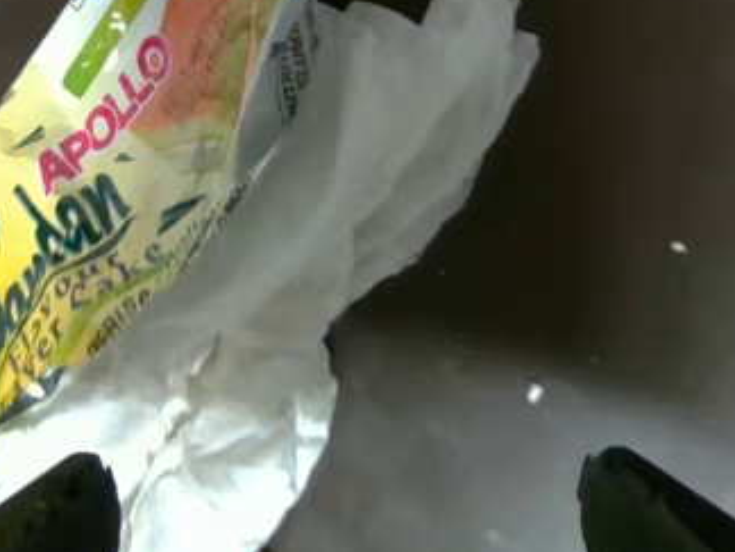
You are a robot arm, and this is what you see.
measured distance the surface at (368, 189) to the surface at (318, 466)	58 millimetres
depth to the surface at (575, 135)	126 millimetres
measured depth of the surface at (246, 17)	103 millimetres
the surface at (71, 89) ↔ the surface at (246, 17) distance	39 millimetres
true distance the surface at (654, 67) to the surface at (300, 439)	85 millimetres
